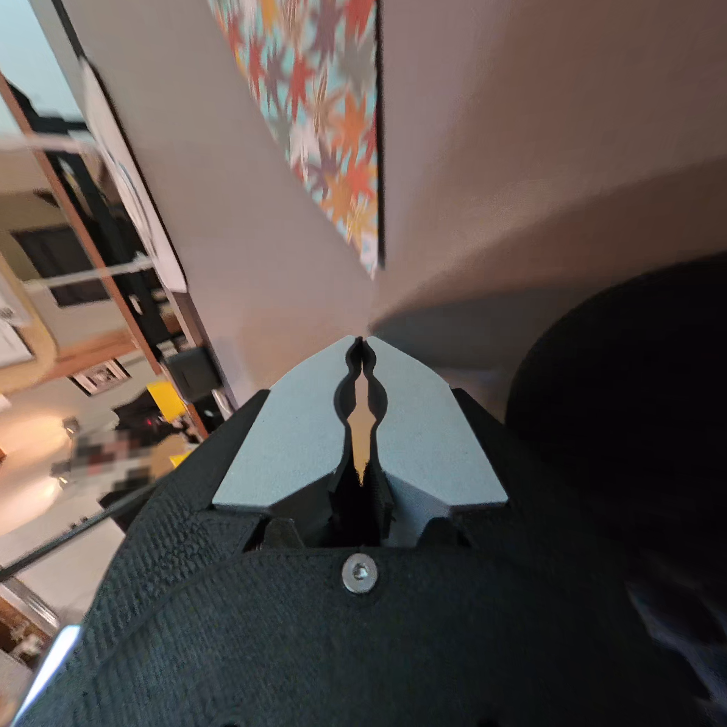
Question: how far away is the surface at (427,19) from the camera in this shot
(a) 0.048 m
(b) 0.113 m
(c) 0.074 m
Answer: (c)

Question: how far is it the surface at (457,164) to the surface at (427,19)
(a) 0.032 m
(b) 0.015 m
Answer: (a)

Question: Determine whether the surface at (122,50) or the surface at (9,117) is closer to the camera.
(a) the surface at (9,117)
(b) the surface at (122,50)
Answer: (b)

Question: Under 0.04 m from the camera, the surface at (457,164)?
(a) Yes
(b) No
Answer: (b)

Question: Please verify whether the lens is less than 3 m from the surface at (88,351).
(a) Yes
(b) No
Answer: (a)

